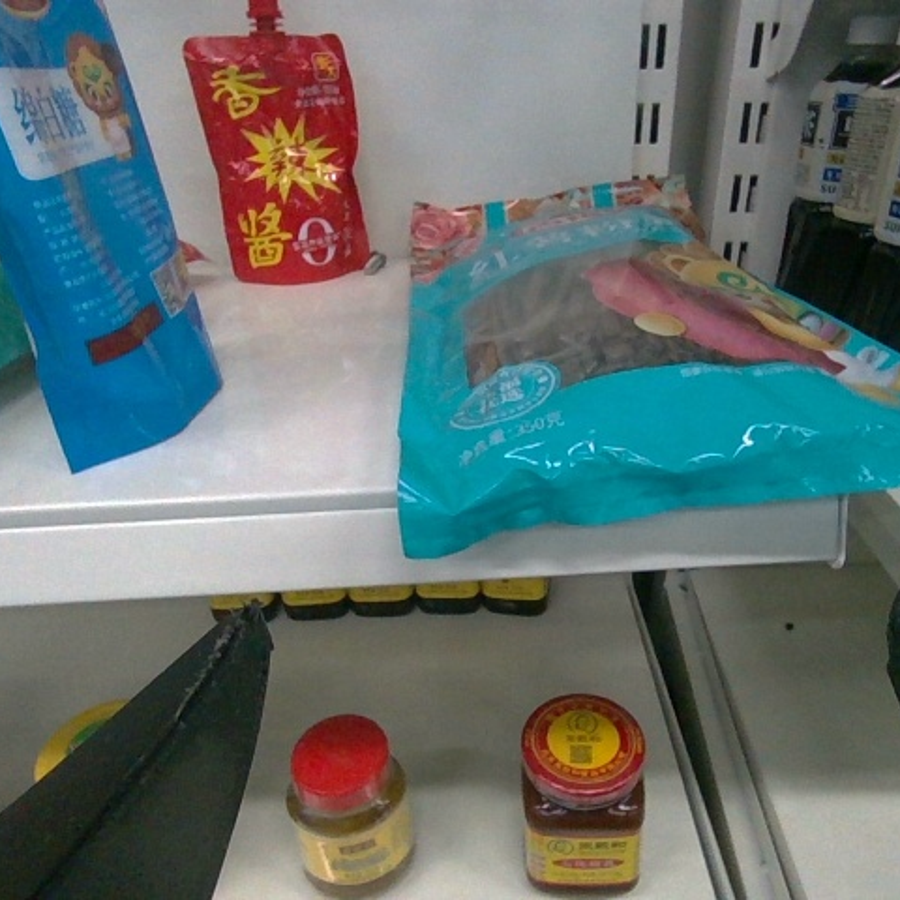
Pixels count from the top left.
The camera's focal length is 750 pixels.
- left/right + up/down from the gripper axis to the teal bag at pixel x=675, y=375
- right: 5.2 centimetres, then down: 3.5 centimetres
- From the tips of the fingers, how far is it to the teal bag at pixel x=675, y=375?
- ~17.9 centimetres
